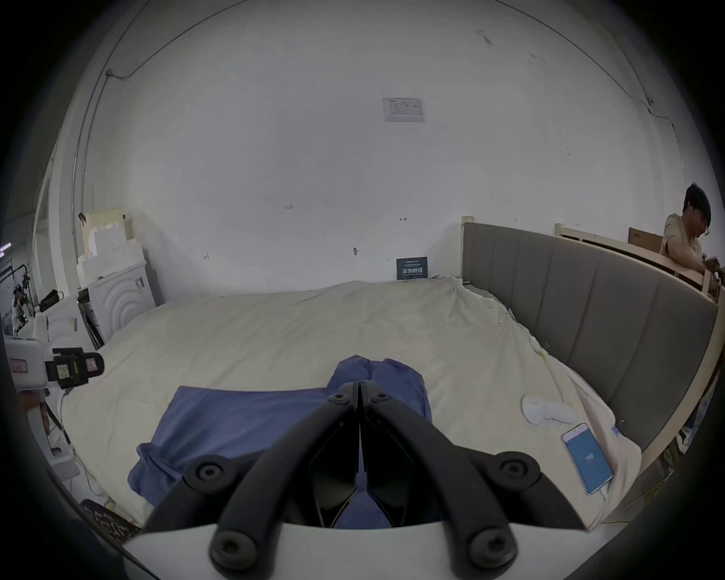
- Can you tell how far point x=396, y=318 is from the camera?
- 73.5 cm, roughly.
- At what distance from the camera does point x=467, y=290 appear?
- That's 83.9 cm.
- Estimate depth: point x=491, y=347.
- It's about 49.9 cm away.
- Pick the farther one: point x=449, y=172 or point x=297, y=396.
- point x=449, y=172
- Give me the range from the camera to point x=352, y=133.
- 94.6 cm or so.
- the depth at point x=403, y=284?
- The camera is 108.4 cm from point x=403, y=284.
